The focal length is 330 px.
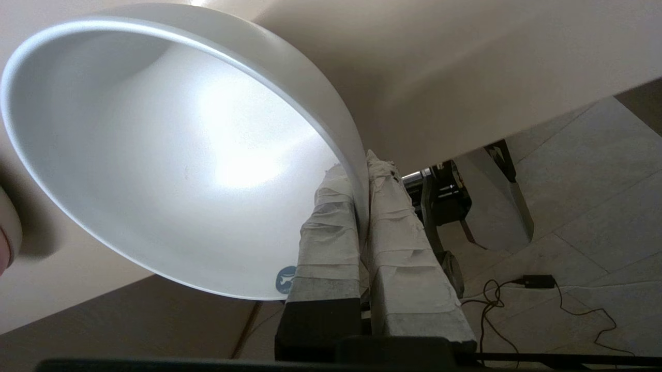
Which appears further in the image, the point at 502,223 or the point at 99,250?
the point at 502,223

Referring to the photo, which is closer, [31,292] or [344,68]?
[344,68]

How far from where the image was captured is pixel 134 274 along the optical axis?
32.4cm

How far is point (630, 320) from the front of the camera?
145.3cm

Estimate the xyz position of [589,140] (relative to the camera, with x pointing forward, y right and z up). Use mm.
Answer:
(1059, 826, 153)

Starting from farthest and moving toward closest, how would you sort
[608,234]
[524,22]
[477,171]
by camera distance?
[608,234] → [477,171] → [524,22]

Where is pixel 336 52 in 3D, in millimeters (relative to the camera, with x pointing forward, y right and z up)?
(165, 2, 67)

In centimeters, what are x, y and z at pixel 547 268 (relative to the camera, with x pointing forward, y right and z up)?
(139.3, 90.7, -34.3)

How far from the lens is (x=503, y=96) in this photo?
0.160 m

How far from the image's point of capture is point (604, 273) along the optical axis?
133.8 cm

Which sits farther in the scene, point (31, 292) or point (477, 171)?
point (477, 171)

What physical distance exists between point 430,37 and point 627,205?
4.638 ft

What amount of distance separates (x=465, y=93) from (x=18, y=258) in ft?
1.504

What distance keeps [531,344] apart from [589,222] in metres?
0.823

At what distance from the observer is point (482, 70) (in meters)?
0.156

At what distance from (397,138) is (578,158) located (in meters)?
1.206

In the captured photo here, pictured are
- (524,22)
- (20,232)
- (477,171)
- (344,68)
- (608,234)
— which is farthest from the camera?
(608,234)

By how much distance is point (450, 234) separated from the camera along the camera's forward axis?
139.5cm

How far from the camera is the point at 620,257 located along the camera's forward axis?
1280mm

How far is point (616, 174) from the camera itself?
1103mm

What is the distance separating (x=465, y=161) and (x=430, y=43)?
833 mm

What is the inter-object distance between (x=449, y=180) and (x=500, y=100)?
960mm

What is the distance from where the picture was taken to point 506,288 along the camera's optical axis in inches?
59.19
